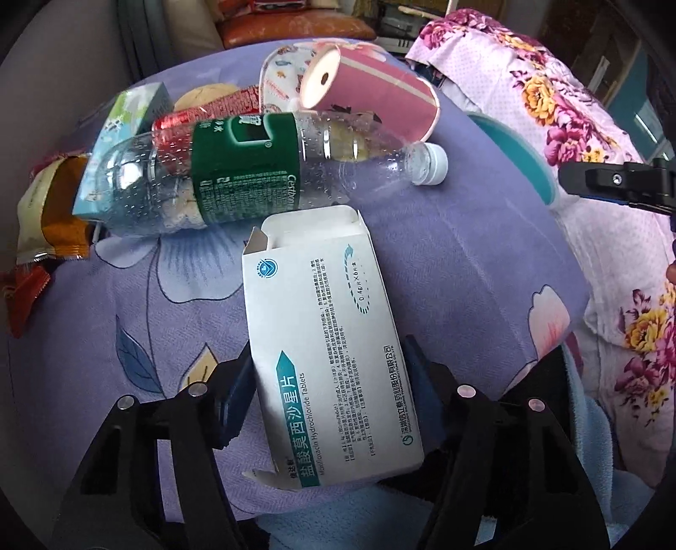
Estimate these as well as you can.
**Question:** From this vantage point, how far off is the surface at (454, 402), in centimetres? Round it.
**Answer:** 7 centimetres

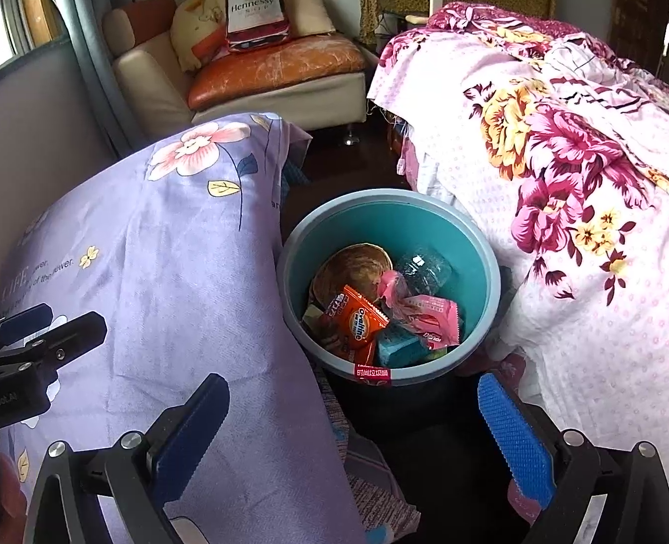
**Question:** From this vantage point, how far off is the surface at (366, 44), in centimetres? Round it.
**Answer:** 124 centimetres

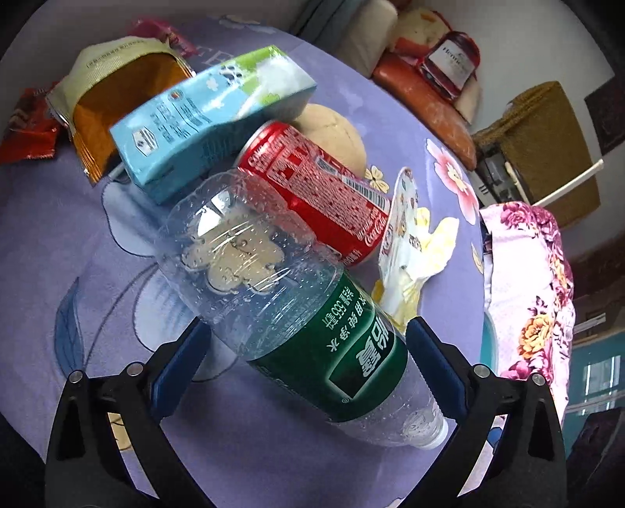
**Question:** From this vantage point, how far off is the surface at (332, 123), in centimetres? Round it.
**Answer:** 17 centimetres

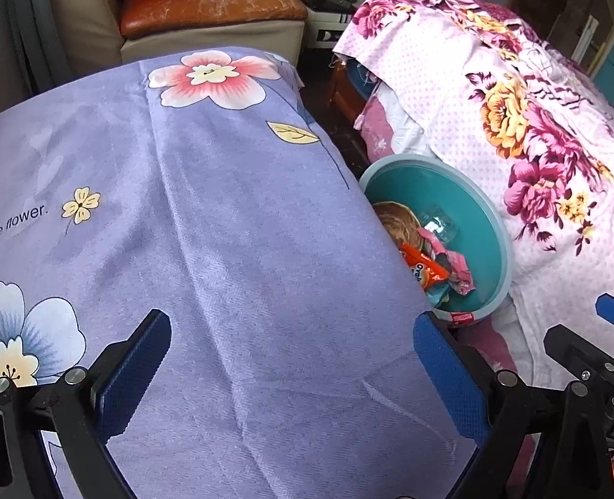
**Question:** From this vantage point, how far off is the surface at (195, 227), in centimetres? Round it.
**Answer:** 22 centimetres

